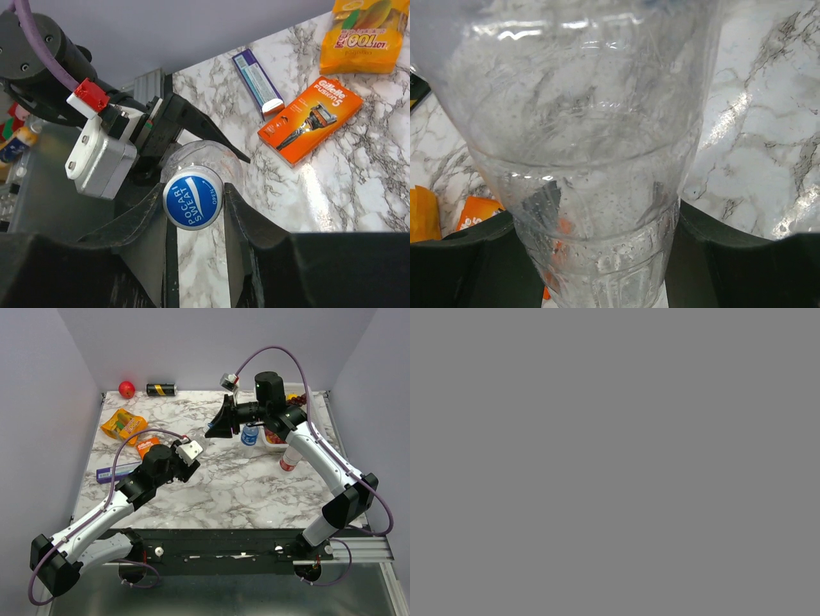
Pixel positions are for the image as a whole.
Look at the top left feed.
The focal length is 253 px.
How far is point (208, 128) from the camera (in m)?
0.241
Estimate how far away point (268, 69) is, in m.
0.597
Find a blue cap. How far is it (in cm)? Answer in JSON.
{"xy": [193, 198], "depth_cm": 12.1}
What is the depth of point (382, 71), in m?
0.462
